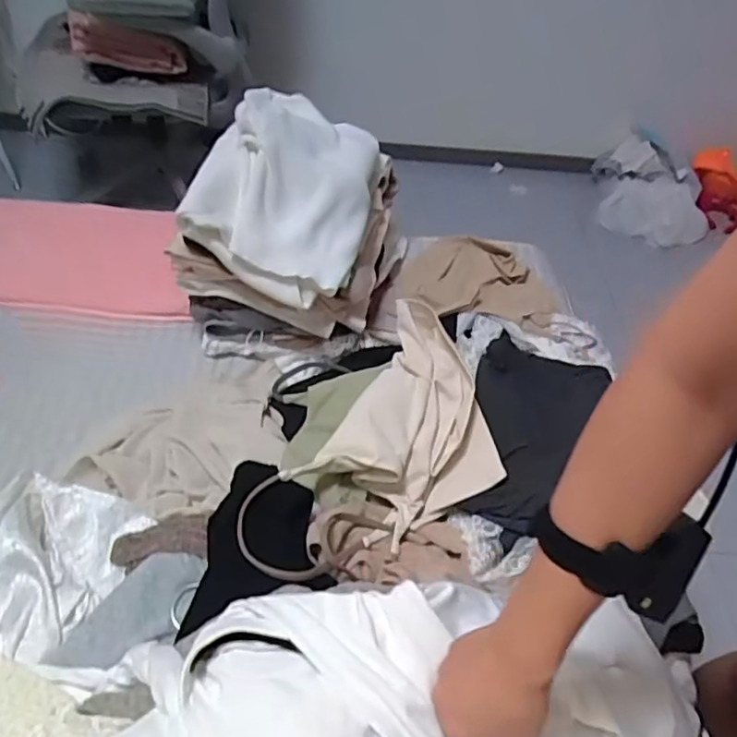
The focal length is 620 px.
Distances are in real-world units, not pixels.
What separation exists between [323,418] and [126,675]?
34.5cm

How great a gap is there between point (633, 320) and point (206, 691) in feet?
5.787

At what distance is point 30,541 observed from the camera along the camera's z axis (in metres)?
0.661

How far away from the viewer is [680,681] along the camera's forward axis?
0.692 m

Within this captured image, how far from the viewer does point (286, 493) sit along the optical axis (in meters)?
0.648

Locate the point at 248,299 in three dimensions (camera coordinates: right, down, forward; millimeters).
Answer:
(-168, -97, 874)

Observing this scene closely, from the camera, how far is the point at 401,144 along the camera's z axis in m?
2.002

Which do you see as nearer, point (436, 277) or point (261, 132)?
point (261, 132)

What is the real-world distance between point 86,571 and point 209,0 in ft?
3.847

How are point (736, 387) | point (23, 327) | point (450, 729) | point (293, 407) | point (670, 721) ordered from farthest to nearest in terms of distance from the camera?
1. point (23, 327)
2. point (293, 407)
3. point (670, 721)
4. point (450, 729)
5. point (736, 387)

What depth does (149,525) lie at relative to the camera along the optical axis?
0.703 meters

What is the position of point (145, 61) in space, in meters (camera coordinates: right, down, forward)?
(-0.493, -0.678, 1.373)

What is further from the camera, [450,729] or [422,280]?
[422,280]

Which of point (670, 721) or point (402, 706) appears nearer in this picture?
point (402, 706)

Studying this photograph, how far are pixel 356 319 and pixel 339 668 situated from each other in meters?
0.504

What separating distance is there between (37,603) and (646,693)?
607 millimetres

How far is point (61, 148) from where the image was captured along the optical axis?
70.84 inches

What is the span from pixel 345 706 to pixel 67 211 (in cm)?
88.9

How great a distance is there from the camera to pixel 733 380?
0.317m

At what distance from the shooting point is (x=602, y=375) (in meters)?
0.825

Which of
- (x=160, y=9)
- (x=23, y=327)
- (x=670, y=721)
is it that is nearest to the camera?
(x=670, y=721)

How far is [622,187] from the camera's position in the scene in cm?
196.7

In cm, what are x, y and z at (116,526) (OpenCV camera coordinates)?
(-28.7, 18.1, 70.9)
